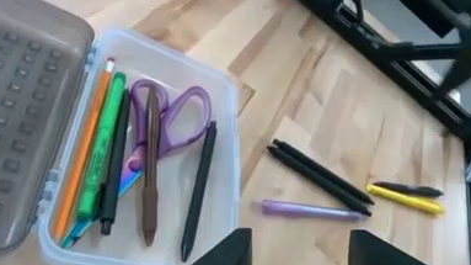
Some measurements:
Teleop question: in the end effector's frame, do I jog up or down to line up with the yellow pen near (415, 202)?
Down

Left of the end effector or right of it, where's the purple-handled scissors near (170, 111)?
Left

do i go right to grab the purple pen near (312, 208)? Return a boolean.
True

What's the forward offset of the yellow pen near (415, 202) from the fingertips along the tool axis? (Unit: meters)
About 0.378 m

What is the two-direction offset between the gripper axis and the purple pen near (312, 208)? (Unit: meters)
0.039 m to the right, then 0.119 m down

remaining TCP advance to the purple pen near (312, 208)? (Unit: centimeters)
About 28.9 cm

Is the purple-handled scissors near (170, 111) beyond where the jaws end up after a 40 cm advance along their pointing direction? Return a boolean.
False

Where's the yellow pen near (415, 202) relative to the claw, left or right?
Right

